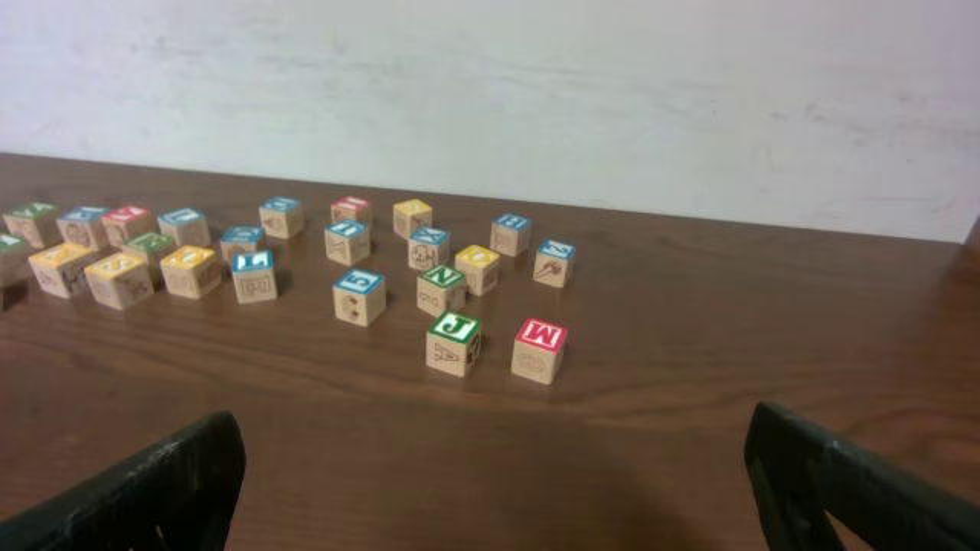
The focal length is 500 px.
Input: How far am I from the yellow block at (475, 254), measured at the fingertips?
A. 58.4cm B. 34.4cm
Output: B
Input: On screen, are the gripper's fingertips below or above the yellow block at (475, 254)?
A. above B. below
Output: B
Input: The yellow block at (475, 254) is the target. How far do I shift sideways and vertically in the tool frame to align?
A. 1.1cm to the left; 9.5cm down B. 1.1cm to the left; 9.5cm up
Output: A
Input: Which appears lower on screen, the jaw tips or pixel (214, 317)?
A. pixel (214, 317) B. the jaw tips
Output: B
